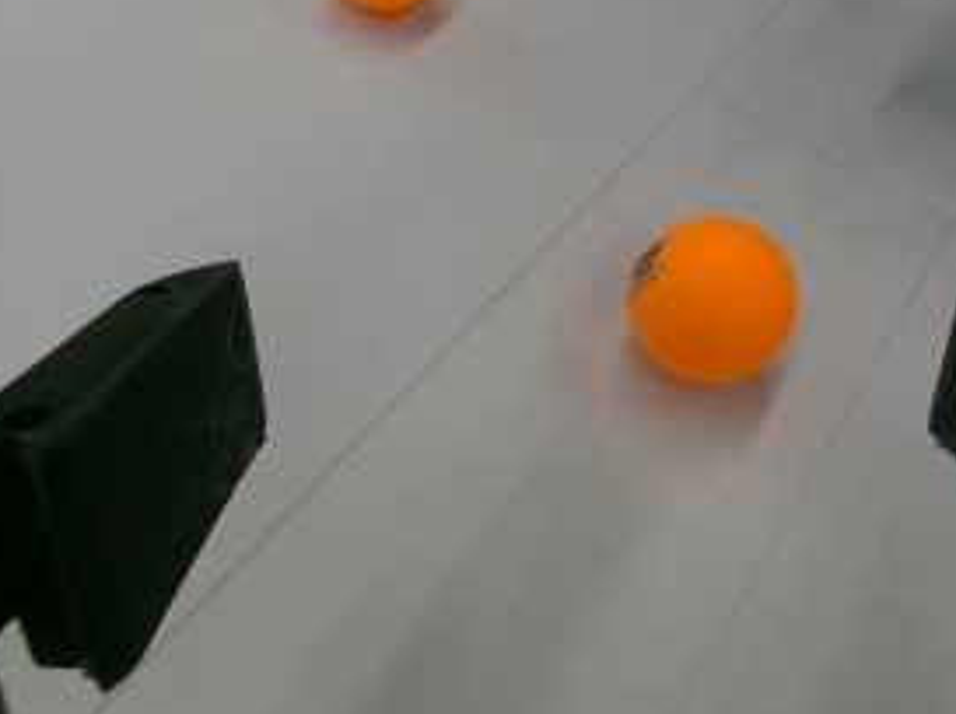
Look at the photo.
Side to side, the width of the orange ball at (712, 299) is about 3.8 cm.
